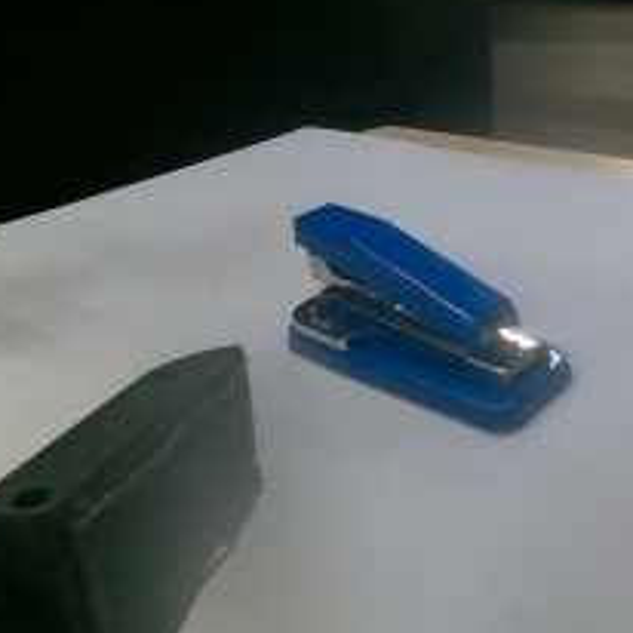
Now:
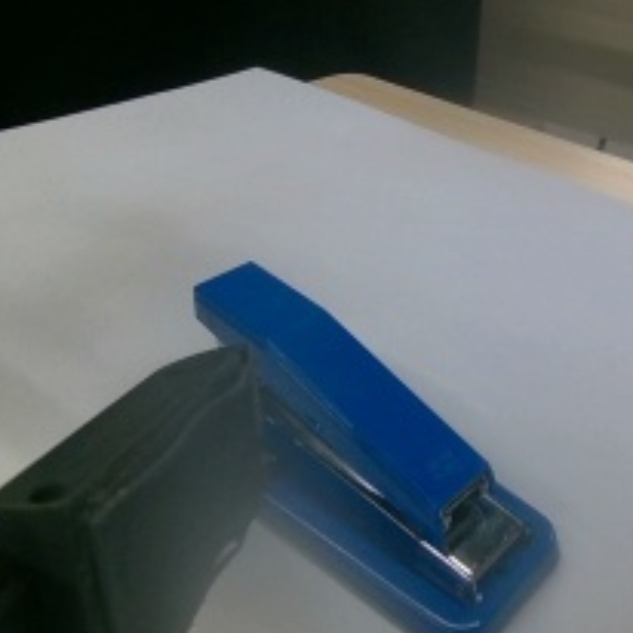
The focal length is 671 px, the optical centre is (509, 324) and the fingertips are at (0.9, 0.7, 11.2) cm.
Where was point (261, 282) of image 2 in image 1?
[340, 211]
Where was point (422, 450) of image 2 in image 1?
[462, 292]
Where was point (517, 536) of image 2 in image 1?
[541, 353]
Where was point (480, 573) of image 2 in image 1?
[513, 372]
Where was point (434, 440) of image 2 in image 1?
[472, 287]
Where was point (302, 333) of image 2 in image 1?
[373, 231]
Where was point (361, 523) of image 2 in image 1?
[424, 361]
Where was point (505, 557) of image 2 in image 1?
[532, 366]
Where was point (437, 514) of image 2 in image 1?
[477, 328]
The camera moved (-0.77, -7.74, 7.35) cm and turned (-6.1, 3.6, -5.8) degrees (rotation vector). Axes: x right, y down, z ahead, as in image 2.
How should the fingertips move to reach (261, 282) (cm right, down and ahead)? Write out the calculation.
Same point in image 1: (340, 211)
Lens distortion: small
Corrected for the turn = (340, 211) rotated by (6.1, -3.6, 5.8) degrees = (306, 114)
Parallax in y = 114 - 282 = -168 px
Pixels from centre = 114 - 324 = -210 px
Depth = (focal length · move down - pixels from centre · move ahead) / parallax = (671 · (-7.74) - (-210) · 7.35) / (-168) = (-5193.54 - (-1543.5)) / (-168) = -3650.04 / (-168) = 21.7 cm
Right of the camera = (x - centre x) · depth / focal length = (261 - 509) · 21.7 / 671 = -8.0 cm
Down from the camera = (y - centre y) · depth / focal length = (282 - 324) · 21.7 / 671 = -1.4 cm
From the fingertips = (right, down, depth) - fingertips = (-8.0, -1.4, 21.7) - (0.9, 0.7, 11.2) = (-8.9, -2.1, 10.5) cm
Between the fingers? no
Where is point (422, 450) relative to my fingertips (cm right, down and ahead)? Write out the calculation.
Same point in image 1: (462, 292)
Lens distortion: small
Corrected for the turn = (462, 292) rotated by (6.1, -3.6, 5.8) degrees = (426, 213)
Parallax in y = 213 - 450 = -237 px
Pixels from centre = 213 - 324 = -111 px
Depth = (focal length · move down - pixels from centre · move ahead) / parallax = (671 · (-7.74) - (-111) · 7.35) / (-237) = (-5193.54 - (-815.85)) / (-237) = -4377.69 / (-237) = 18.5 cm
Right of the camera = (x - centre x) · depth / focal length = (422 - 509) · 18.5 / 671 = -2.4 cm
Down from the camera = (y - centre y) · depth / focal length = (450 - 324) · 18.5 / 671 = 3.5 cm
From the fingertips = (right, down, depth) - fingertips = (-2.4, 3.5, 18.5) - (0.9, 0.7, 11.2) = (-3.3, 2.8, 7.3) cm
Between the fingers? no
